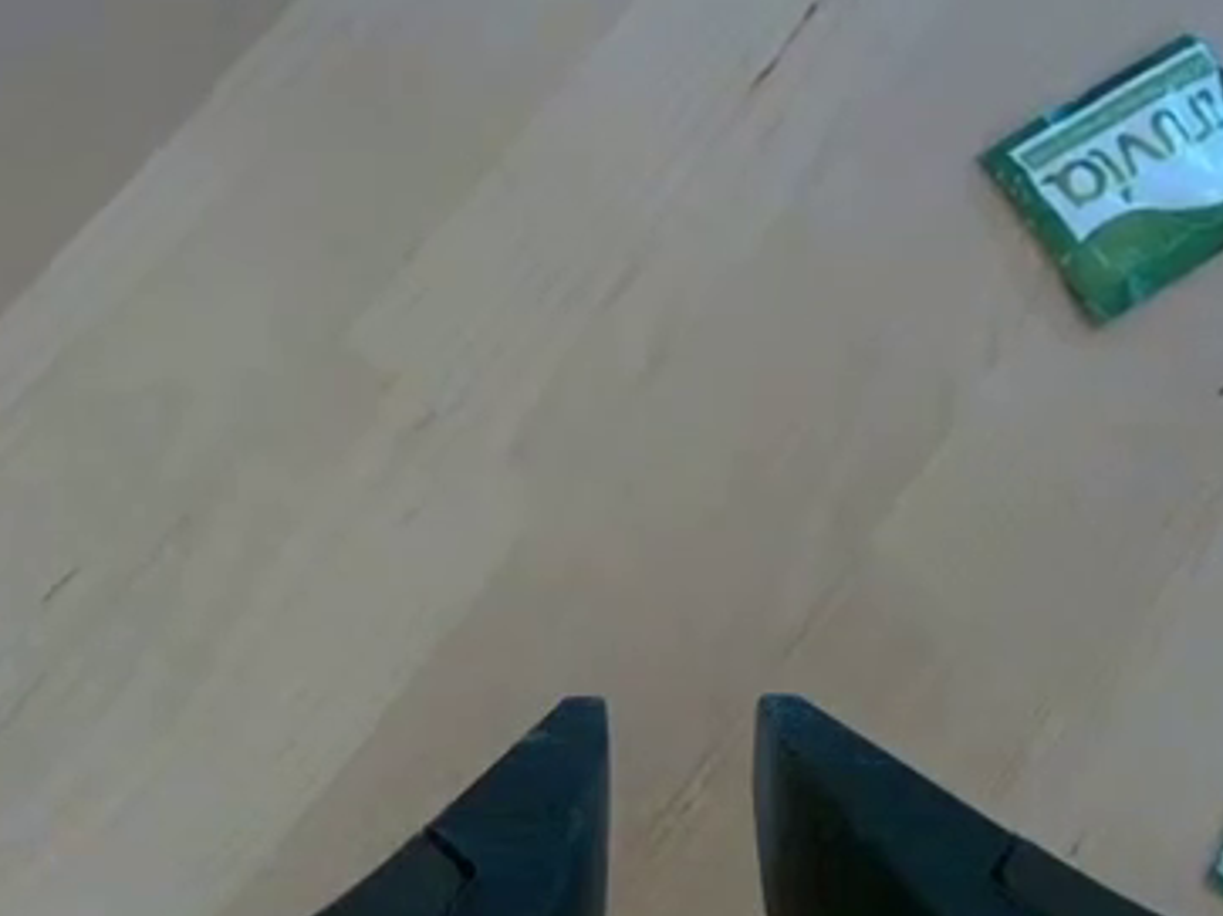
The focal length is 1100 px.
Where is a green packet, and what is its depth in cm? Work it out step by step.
Location: (1140, 177)
Opposite edges: (1092, 91), (1201, 262)
Apparent size = √((1201 − 1092)² + (262 − 91)²) = 203 px
Actual size ≈ 3.8 cm
Depth = focal length × actual size / apparent size = 1100 × 3.8 / 203 = 20.6 cm
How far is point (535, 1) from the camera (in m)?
0.200
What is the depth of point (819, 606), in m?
0.188
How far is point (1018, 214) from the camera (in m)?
0.201
